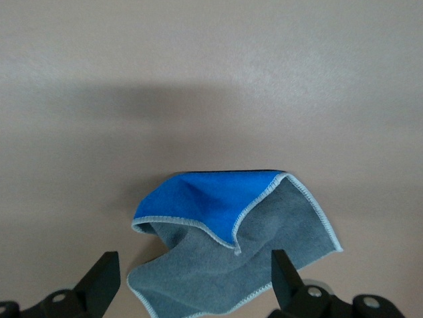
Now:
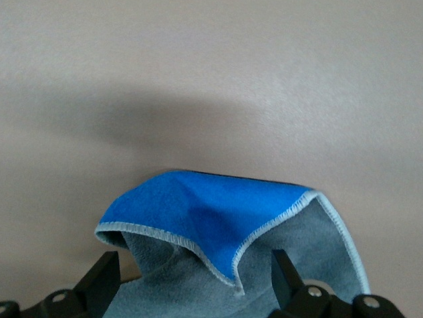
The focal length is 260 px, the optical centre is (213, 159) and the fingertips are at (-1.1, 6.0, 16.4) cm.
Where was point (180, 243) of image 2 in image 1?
[191, 224]
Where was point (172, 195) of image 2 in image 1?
[181, 192]
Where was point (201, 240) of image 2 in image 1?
[206, 219]
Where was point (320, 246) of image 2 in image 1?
[295, 212]
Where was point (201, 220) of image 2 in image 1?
[205, 206]
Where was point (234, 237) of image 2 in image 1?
[231, 214]
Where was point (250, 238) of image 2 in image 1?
[243, 214]
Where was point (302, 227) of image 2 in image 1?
[279, 200]
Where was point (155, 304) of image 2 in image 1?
[181, 267]
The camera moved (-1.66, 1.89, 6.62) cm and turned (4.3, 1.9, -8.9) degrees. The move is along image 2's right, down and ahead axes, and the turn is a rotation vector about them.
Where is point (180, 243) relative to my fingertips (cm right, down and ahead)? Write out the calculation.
Same point in image 1: (191, 224)
Lens distortion: small
With the camera's turn undone = (191, 224) rotated by (-4.3, -1.9, 8.9) degrees = (170, 240)
Shift in x = 170 − 180 = -10 px
Pixels from centre = 170 − 213 = -43 px
Depth = (focal length × move right − pixels from centre × move ahead) / shift = (260 × (-1.66) − (-43) × 6.62) / (-10) = (-431.6 − (-284.66)) / (-10) = -146.94 / (-10) = 14.7 cm
Right of the camera = (x − centre x) × depth / focal length = (180 − 213) × 14.7 / 260 = -1.9 cm
Down from the camera = (y − centre y) × depth / focal length = (243 − 159) × 14.7 / 260 = 4.7 cm
From the fingertips = (right, down, depth) − fingertips = (-1.9, 4.7, 14.7) − (-1.1, 6.0, 16.4) = (-0.8, -1.3, -1.7) cm
Is that point where the fingertips would close? maybe
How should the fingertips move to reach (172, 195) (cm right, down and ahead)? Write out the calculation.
Same point in image 1: (181, 192)
Lens distortion: small
With the camera's turn undone = (181, 192) rotated by (-4.3, -1.9, 8.9) degrees = (165, 206)
Shift in y = 206 − 195 = 11 px
Pixels from centre = 206 − 159 = 47 px
Depth = (focal length × move down − pixels from centre × move ahead) / shift = (260 × 1.89 − 47 × 6.62) / 11 = (491.4 − 311.14) / 11 = 180.26 / 11 = 16.4 cm
Right of the camera = (x − centre x) × depth / focal length = (172 − 213) × 16.4 / 260 = -2.6 cm
Down from the camera = (y − centre y) × depth / focal length = (195 − 159) × 16.4 / 260 = 2.3 cm
From the fingertips = (right, down, depth) − fingertips = (-2.6, 2.3, 16.4) − (-1.1, 6.0, 16.4) = (-1.5, -3.7, 0.0) cm
Is that point where the fingertips would close? no
